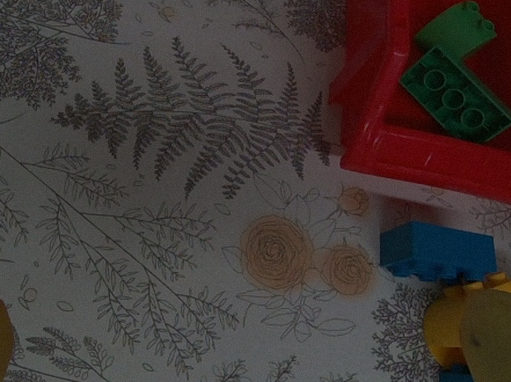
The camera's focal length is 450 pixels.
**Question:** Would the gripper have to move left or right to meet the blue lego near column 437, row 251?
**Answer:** right

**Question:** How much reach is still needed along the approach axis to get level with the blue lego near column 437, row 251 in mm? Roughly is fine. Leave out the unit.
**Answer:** 111

